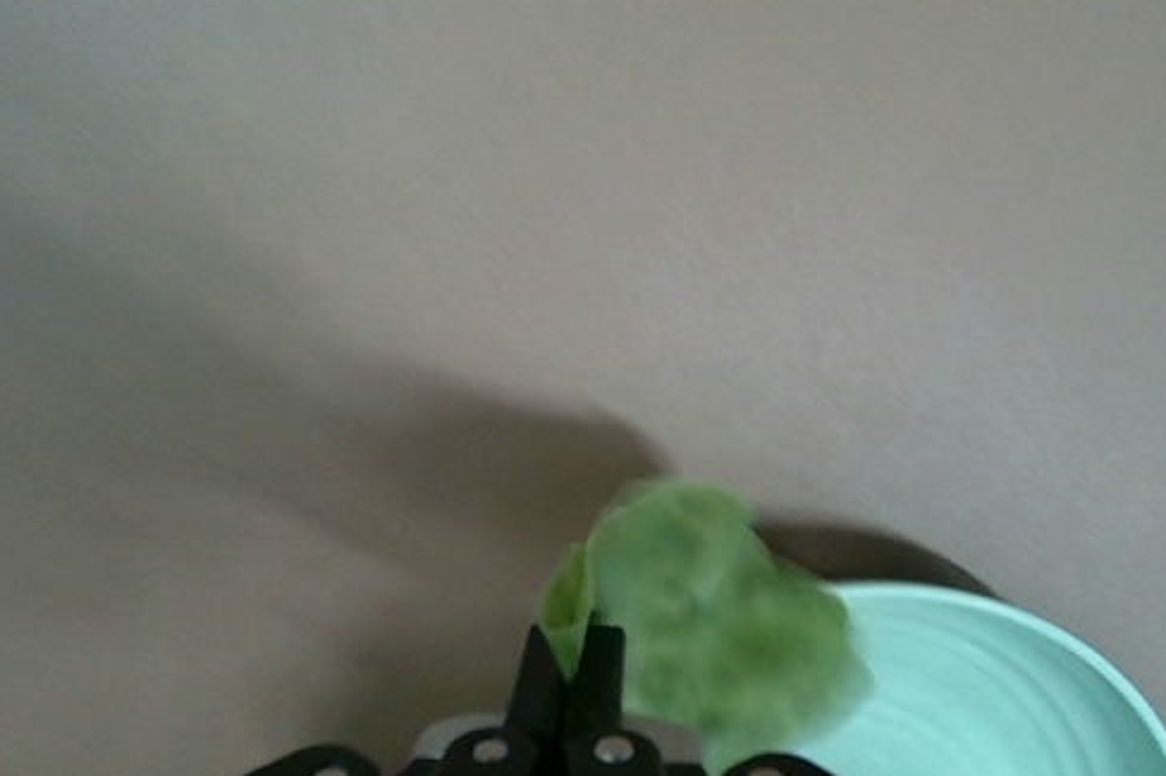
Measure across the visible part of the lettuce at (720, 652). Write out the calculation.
Actual size ≈ 6.0 cm
Opposite edges: (593, 525), (804, 736)
Size in the image = sqrt((804 - 593)^2 + (736 - 525)^2) = 298 px
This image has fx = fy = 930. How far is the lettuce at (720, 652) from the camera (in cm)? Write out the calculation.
Distance from the camera = focal length * actual size / size in the image = 930 * 6.0 / 298 = 18.7 cm
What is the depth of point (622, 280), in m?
0.201
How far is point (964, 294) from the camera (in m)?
0.216
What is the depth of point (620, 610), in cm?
17.1
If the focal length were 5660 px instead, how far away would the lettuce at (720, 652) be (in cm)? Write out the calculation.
Distance from the camera = focal length * actual size / size in the image = 5660 * 6.0 / 298 = 114.0 cm
